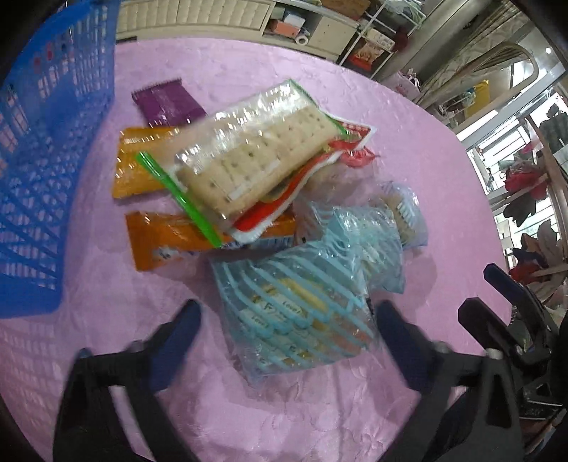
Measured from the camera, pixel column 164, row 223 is 3.9 inches away.
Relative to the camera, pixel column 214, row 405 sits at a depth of 3.7 inches.
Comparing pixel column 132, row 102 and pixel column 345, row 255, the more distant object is pixel column 132, row 102.
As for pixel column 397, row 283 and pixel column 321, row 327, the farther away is pixel column 397, row 283.
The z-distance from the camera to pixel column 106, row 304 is 3.6 inches.
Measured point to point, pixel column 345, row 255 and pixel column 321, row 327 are 1.3 inches apart.
